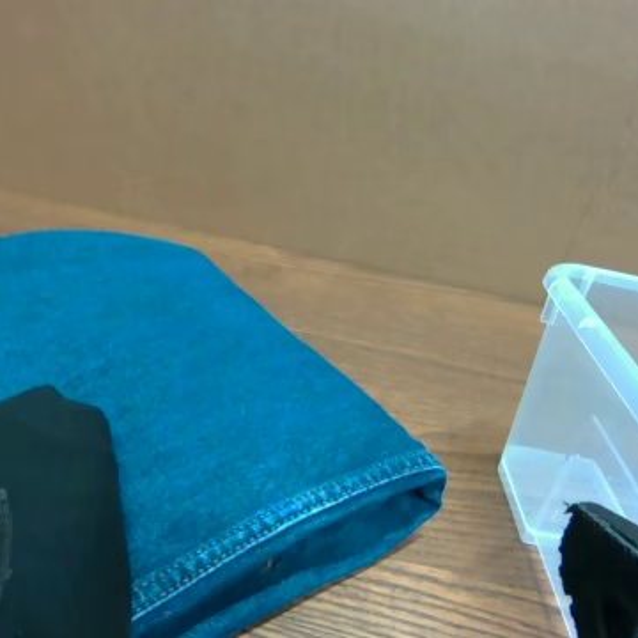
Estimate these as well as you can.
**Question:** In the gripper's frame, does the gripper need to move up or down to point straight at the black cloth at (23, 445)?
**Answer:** Down.

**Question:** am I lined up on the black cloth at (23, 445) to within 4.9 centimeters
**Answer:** No.

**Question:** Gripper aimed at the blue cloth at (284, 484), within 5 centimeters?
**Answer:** No.

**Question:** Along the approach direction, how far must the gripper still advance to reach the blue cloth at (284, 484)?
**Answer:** About 12.7 centimeters.

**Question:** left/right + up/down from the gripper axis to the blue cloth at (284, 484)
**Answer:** 0.1 centimeters right and 10.6 centimeters down.

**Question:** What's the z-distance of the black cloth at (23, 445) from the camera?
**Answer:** About 20.8 centimeters.

